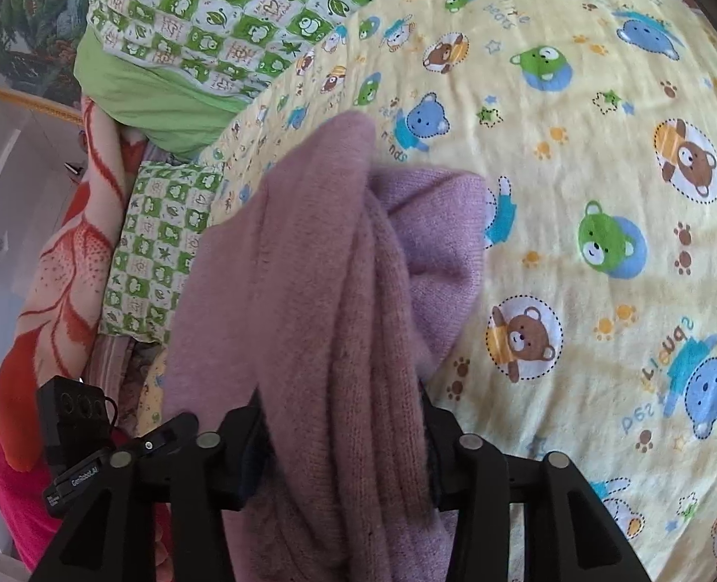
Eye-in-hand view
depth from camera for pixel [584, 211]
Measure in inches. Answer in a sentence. Pixel [584, 211] appears at a camera distance of 3.3 in.
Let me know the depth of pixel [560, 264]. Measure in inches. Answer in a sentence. Pixel [560, 264] sits 3.6 in from the camera.
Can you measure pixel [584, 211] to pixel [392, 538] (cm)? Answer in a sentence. The real-world distance between pixel [584, 211] and pixel [392, 538] is approximately 12.0 cm.
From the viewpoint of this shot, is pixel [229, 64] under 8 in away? no
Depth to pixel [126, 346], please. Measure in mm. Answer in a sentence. The range from the camera to pixel [126, 346] is 492 mm.
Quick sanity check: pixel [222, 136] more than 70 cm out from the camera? no
